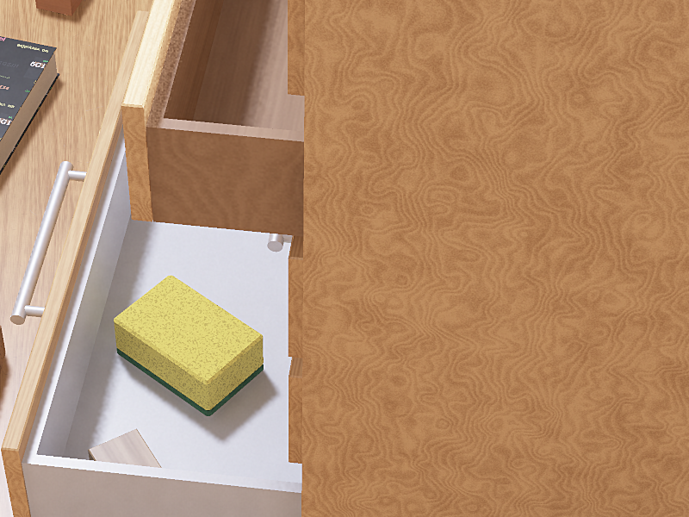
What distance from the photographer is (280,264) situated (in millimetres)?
1443

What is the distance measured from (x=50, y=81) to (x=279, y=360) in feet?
1.283

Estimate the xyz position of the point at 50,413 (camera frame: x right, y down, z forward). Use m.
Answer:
(-0.203, 0.107, 1.252)

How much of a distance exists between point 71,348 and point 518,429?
0.369 metres

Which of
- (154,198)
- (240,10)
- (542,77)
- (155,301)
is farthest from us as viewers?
(155,301)

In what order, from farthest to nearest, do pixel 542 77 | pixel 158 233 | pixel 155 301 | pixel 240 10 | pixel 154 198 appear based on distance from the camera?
1. pixel 158 233
2. pixel 155 301
3. pixel 240 10
4. pixel 154 198
5. pixel 542 77

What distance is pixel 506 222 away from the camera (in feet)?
3.172

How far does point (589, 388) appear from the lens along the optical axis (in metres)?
1.056

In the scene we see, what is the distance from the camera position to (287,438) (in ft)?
4.341

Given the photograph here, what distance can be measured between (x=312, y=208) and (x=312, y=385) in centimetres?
14.9

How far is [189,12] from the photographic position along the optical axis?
104.7cm

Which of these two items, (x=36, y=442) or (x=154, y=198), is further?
(x=36, y=442)

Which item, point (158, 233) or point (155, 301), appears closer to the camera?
point (155, 301)

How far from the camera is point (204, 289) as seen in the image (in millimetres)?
1422

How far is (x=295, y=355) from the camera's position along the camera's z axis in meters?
1.099

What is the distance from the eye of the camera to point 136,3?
5.551 feet

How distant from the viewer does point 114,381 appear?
1.356m

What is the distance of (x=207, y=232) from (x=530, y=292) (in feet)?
1.675

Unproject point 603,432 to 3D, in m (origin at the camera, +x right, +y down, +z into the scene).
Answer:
(0.155, 0.104, 1.085)

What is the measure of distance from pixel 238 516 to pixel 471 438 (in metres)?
0.207

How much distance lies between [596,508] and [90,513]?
0.351 meters

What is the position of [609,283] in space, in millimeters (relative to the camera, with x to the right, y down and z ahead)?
(145, 13, 991)
